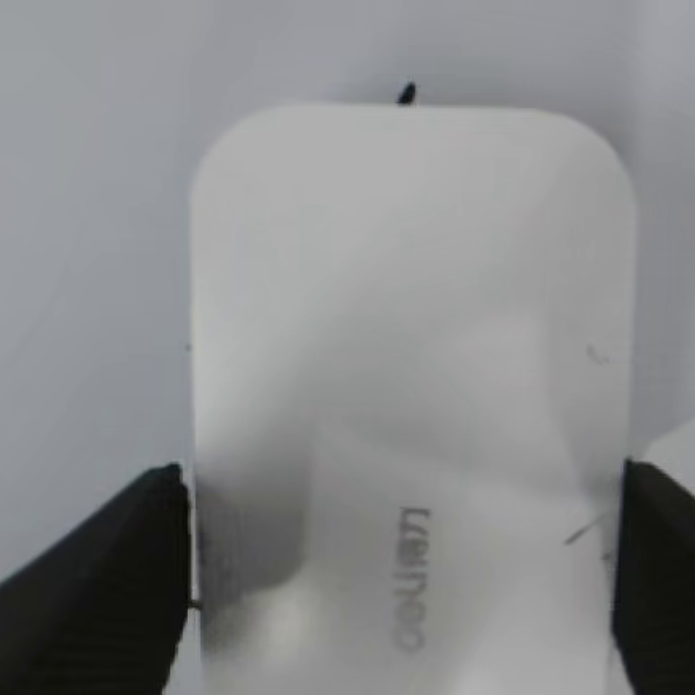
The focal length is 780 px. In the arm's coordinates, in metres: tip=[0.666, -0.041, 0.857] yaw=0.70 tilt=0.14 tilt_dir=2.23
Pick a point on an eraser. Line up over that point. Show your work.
Eraser: pixel (407, 414)
Going straight down, the gripper lands at: (395, 516)
Offset right in the image: about 0.002 m
Offset up in the image: about 0.021 m
Image right, in the arm's axes = (cos(yaw), sin(yaw)) = (cos(0.70), sin(0.70)) = (0.765, 0.644)
Image up, in the arm's axes = (-sin(yaw), cos(yaw)) = (-0.644, 0.765)
Move = offset right * image right + offset up * image up = 0.002 * (0.765, 0.644) + 0.021 * (-0.644, 0.765) = (-0.012, 0.017) m
Goal = tip + move = (0.666, -0.041) + (-0.012, 0.017) = (0.654, -0.024) m
Distance to move = sqrt((-0.012)^2 + 0.017^2) = 0.021 m
Already lined up (within 0.02 m)? 0.021 >= 0.02, so no
